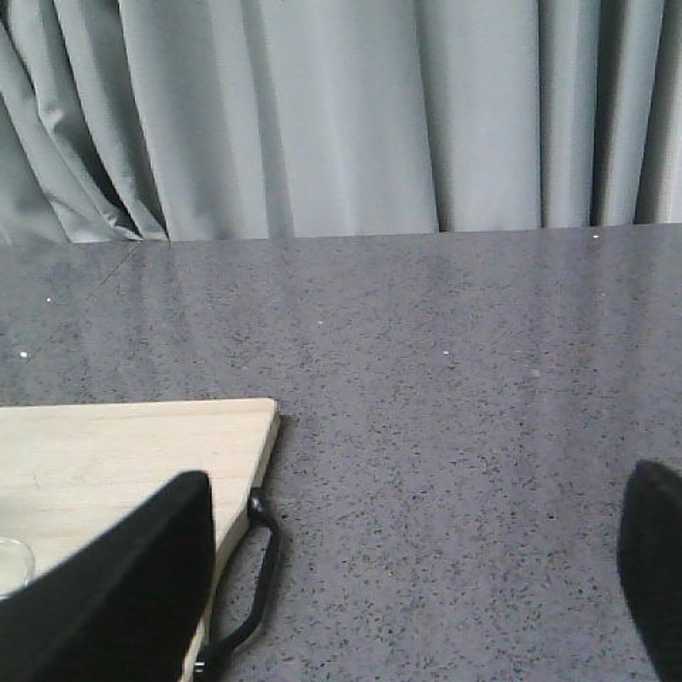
Does the TCP fall short of the wooden board @ [58, 472] after 12 centimetres along its heading? yes
Give the lateral move that would center the gripper on the wooden board @ [58, 472]. No need to be exact. Write numbers in words. left by twenty-one centimetres
